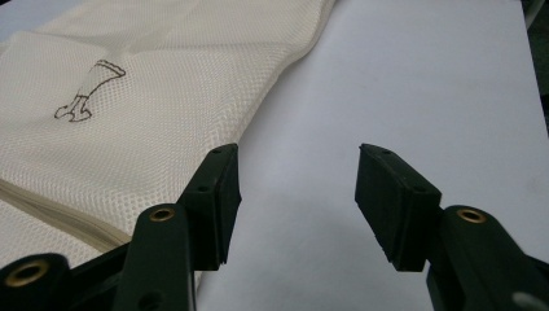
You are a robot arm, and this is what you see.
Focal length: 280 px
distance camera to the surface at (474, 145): 204 millimetres
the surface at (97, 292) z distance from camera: 63 millimetres
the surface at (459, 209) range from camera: 73 millimetres
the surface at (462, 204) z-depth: 179 millimetres
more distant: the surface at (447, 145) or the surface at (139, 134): The surface at (139, 134)
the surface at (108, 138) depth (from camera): 248 millimetres
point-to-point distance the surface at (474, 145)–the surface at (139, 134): 268 millimetres
